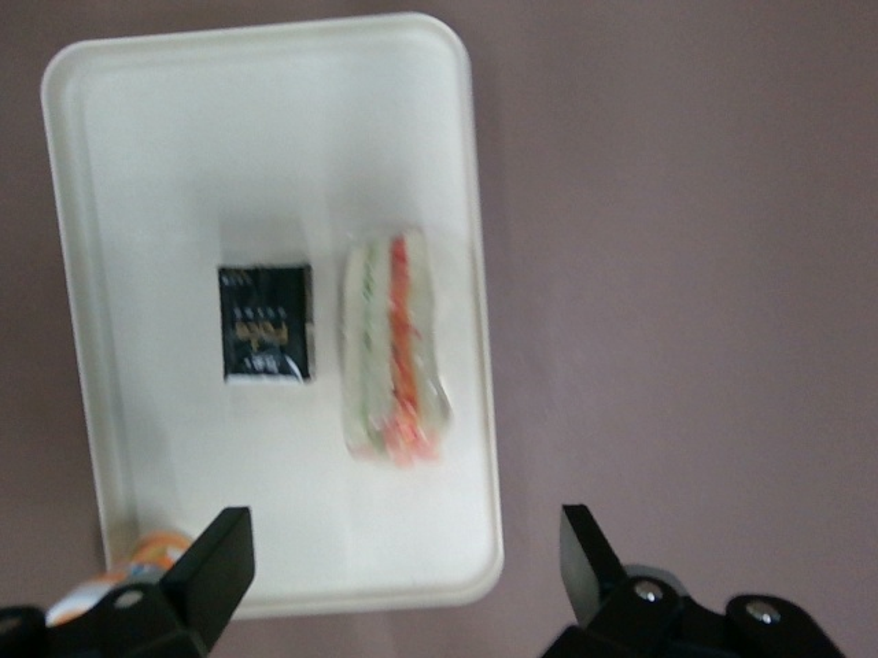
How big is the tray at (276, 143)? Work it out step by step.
Physical size ~ 39.3 cm
Edges: (251, 28), (295, 613)
Size in the image = sqrt((295 - 251)**2 + (613 - 28)**2) = 587 px
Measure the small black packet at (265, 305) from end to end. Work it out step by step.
Physical size ~ 6.7 cm
Edges: (264, 266), (267, 375)
Size in the image = sqrt((267 - 264)**2 + (375 - 266)**2) = 109 px
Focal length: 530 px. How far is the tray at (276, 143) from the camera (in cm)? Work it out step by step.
Depth = focal length * physical size / size in the image = 530 * 39.3 / 587 = 35.5 cm
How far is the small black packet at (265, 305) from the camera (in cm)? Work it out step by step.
Depth = focal length * physical size / size in the image = 530 * 6.7 / 109 = 32.6 cm
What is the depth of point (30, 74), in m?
0.337
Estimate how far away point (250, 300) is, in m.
0.321
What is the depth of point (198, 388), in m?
0.354
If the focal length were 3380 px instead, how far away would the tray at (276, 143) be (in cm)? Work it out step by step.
Depth = focal length * physical size / size in the image = 3380 * 39.3 / 587 = 226.3 cm
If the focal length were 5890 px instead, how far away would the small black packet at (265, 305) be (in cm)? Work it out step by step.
Depth = focal length * physical size / size in the image = 5890 * 6.7 / 109 = 362.0 cm
